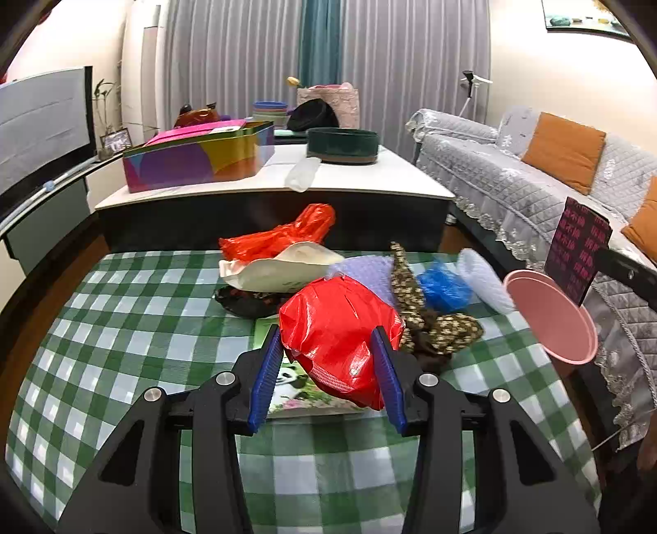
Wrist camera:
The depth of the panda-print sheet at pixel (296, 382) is 192mm.
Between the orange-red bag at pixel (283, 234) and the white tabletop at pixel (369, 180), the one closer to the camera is the orange-red bag.
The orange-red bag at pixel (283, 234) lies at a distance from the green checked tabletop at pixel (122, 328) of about 232mm.
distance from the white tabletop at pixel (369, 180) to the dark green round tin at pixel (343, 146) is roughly 112mm
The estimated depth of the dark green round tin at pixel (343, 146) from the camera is 407mm.
